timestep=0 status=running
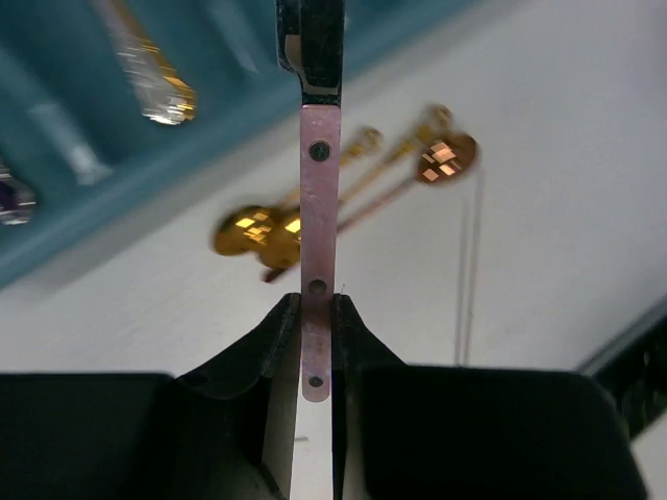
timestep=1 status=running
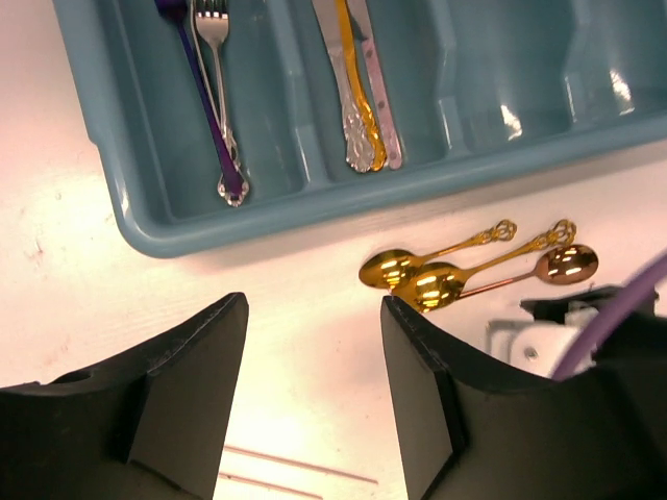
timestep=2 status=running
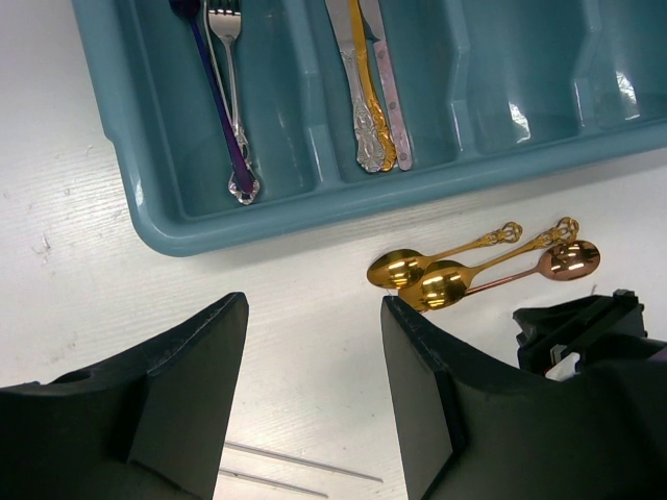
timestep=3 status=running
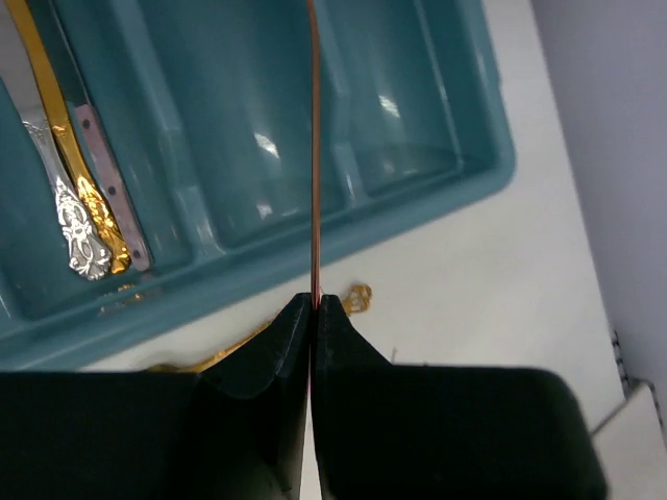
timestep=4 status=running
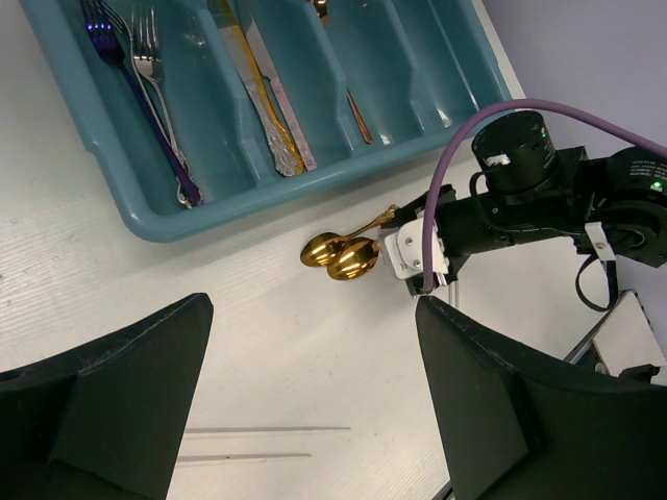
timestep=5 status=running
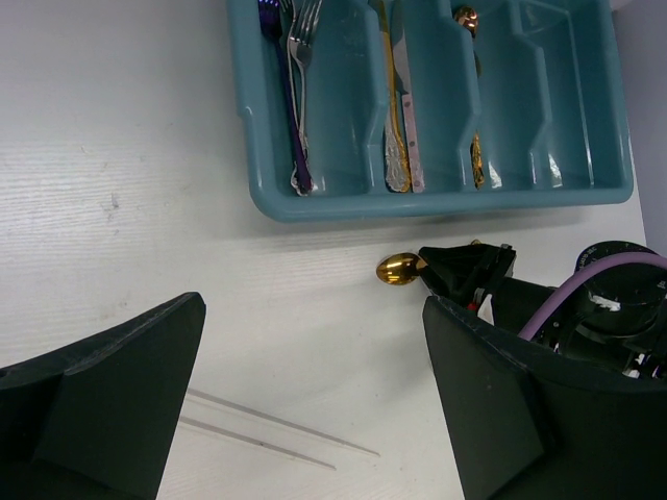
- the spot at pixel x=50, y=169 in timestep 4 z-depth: 35.5 cm.
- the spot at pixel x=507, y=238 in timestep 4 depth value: 36.6 cm.
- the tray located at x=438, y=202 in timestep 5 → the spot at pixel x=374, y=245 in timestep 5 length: 9.7 cm.
